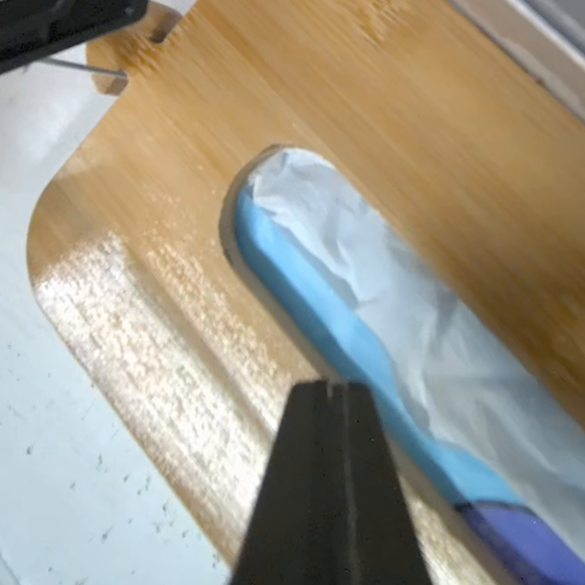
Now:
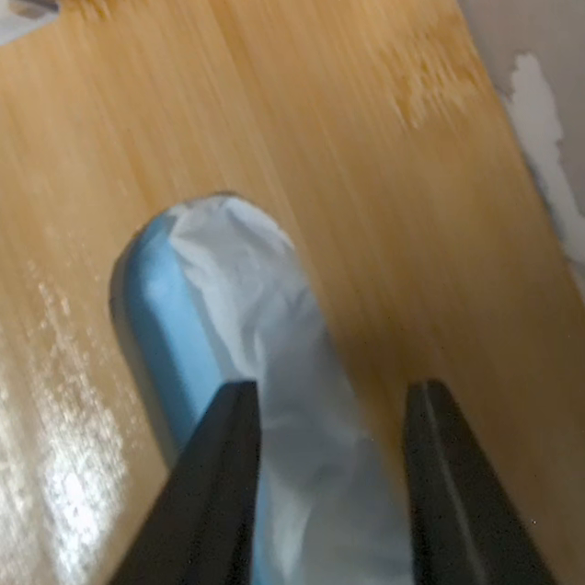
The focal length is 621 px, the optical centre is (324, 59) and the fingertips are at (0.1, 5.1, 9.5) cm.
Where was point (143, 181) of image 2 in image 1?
[215, 160]
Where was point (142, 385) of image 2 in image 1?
[266, 302]
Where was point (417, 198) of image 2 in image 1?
[402, 88]
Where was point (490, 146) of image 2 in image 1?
[442, 26]
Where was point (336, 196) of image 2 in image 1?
[344, 114]
